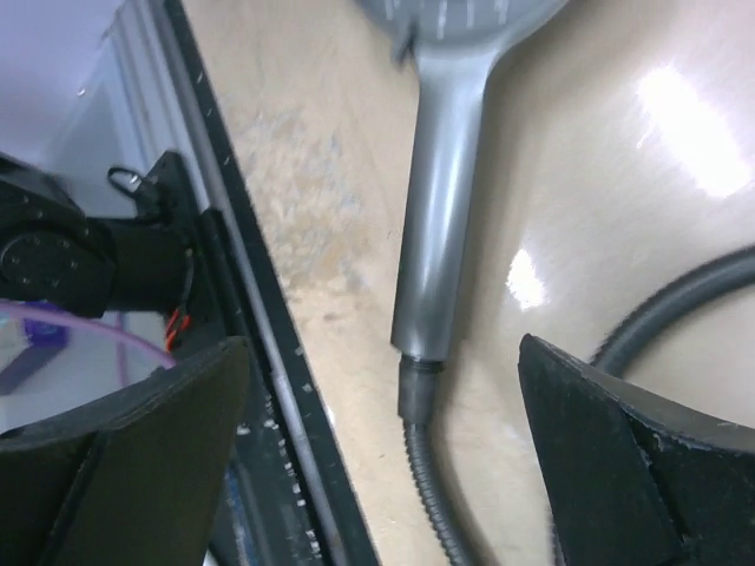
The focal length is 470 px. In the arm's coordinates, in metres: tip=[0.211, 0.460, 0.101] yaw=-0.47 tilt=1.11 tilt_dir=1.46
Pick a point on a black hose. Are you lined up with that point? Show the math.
Black hose: pixel (727, 274)
Going straight down, the gripper lands at: (489, 345)
Offset right in the image ≈ 0.093 m
Offset up in the image ≈ 0.024 m
Image right, in the arm's axes = (cos(yaw), sin(yaw)) = (cos(-0.47), sin(-0.47)) = (0.892, -0.453)
Image up, in the arm's axes = (-sin(yaw), cos(yaw)) = (0.453, 0.892)
Move = offset right * image right + offset up * image up = 0.093 * (0.892, -0.453) + 0.024 * (0.453, 0.892) = (0.094, -0.021) m
New position = tip + move = (0.211, 0.460) + (0.094, -0.021) = (0.305, 0.439) m
Length of the move = sqrt(0.094^2 + (-0.021)^2) = 0.096 m
Lined up (within 0.02 m)? 0.096 >= 0.02, so no
